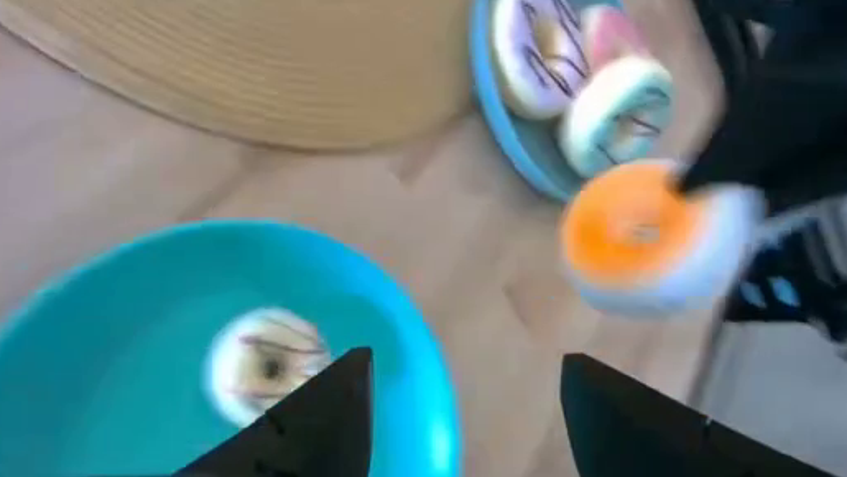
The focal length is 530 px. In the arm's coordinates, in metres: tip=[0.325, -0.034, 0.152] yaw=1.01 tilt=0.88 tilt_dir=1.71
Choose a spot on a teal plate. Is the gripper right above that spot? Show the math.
Teal plate: at (92, 336)
Where the gripper would land: (233, 373)
Offset right in the picture: about -0.045 m
Offset up in the picture: about 0.012 m
Picture right, in the arm's axes = (cos(yaw), sin(yaw)) = (cos(1.01), sin(1.01)) = (0.532, 0.847)
Picture up, in the arm's axes = (-sin(yaw), cos(yaw)) = (-0.847, 0.532)
Move = offset right * picture right + offset up * picture up = -0.045 * (0.532, 0.847) + 0.012 * (-0.847, 0.532) = (-0.034, -0.032) m
New position = tip + move = (0.325, -0.034) + (-0.034, -0.032) = (0.291, -0.066) m
Length of the move = sqrt((-0.034)^2 + (-0.032)^2) = 0.047 m
Lined up (within 0.02 m)? 0.047 >= 0.02, so no
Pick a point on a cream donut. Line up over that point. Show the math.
Cream donut: at (267, 362)
Where the gripper would land: (233, 373)
Offset right in the picture: about 0.013 m
Offset up in the picture: about 0.004 m
Picture right, in the arm's axes = (cos(yaw), sin(yaw)) = (cos(1.01), sin(1.01)) = (0.532, 0.847)
Picture up, in the arm's axes = (-sin(yaw), cos(yaw)) = (-0.847, 0.532)
Move = offset right * picture right + offset up * picture up = 0.013 * (0.532, 0.847) + 0.004 * (-0.847, 0.532) = (0.004, 0.013) m
New position = tip + move = (0.325, -0.034) + (0.004, 0.013) = (0.329, -0.021) m
Length of the move = sqrt(0.004^2 + 0.013^2) = 0.014 m
Lined up before the move (within 0.02 m)? 0.014 < 0.02, so yes
